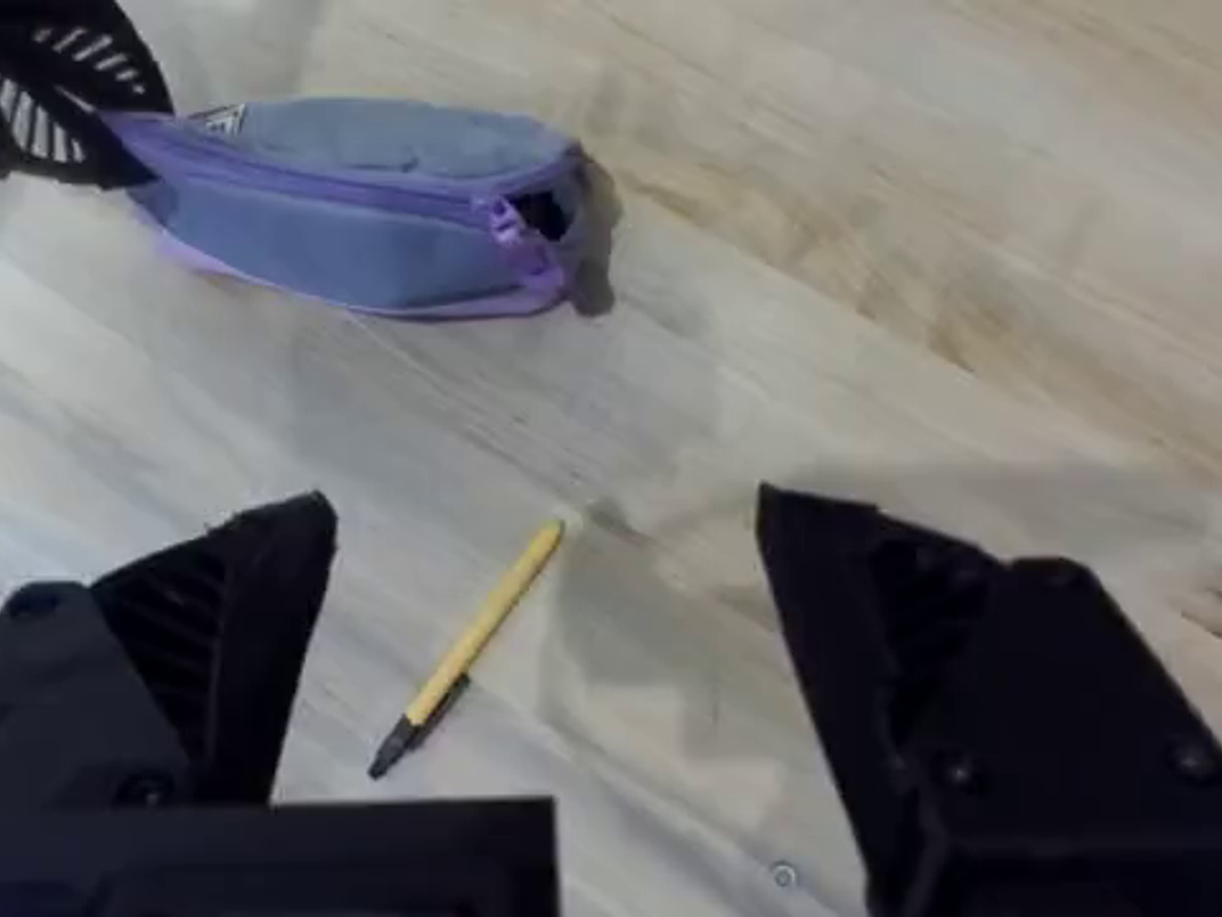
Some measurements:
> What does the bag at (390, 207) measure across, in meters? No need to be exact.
Roughly 0.08 m
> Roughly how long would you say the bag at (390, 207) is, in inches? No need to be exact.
Roughly 8 in
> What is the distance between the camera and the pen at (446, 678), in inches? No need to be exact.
Roughly 17 in
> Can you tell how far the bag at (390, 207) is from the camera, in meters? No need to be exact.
Roughly 0.35 m
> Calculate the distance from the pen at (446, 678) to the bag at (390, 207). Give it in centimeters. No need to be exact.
Roughly 21 cm
